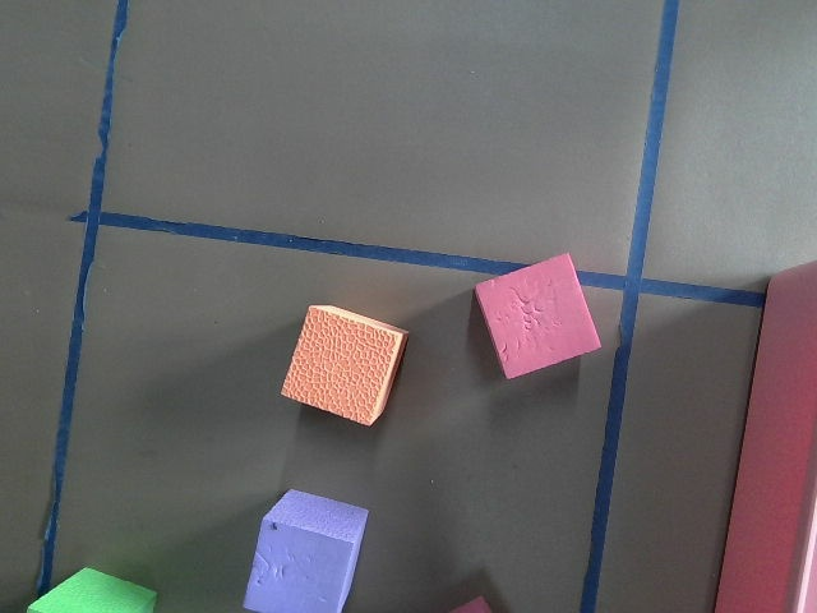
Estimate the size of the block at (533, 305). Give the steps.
Physical size ~ 6.0 cm
Endpoints: (521, 268), (553, 363)
Size in the image = sqrt((553 - 521)**2 + (363 - 268)**2) = 100 px
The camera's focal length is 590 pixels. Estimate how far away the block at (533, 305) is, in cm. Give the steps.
Distance from the camera = focal length * physical size / size in the image = 590 * 6.0 / 100 = 35.4 cm
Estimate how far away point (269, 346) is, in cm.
43.3
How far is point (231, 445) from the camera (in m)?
0.435
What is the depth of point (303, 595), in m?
0.369
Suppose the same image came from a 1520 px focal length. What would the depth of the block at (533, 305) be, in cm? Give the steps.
Distance from the camera = focal length * physical size / size in the image = 1520 * 6.0 / 100 = 91.2 cm
